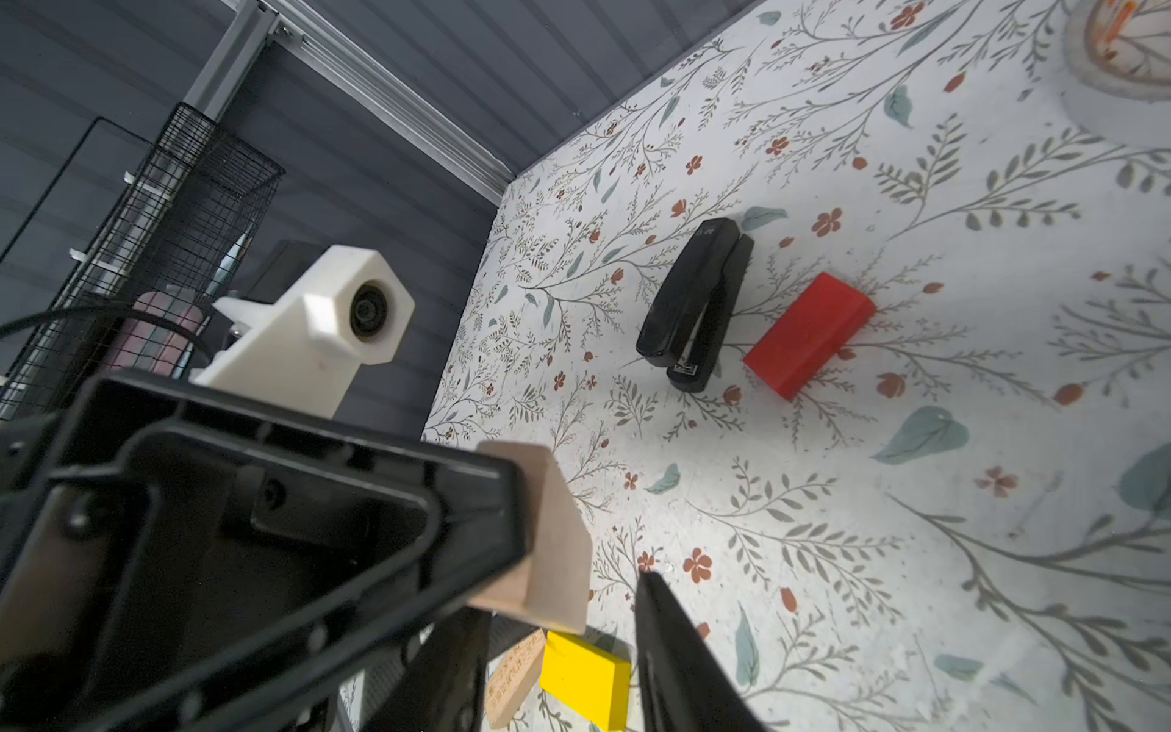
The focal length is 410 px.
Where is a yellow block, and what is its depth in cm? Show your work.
Pixel: (583, 674)
Edge pixels: (543, 660), (627, 702)
Size in the image = sqrt((627 - 543)^2 + (702 - 660)^2) = 94 px
True size: about 5.8 cm
Depth = focal length * true size / size in the image = 410 * 5.8 / 94 = 25.3 cm
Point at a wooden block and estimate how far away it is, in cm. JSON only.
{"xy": [514, 677], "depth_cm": 27.6}
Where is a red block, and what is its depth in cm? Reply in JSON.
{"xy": [831, 308], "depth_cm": 21.0}
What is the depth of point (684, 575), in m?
0.231
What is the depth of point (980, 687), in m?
0.141
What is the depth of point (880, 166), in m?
0.234
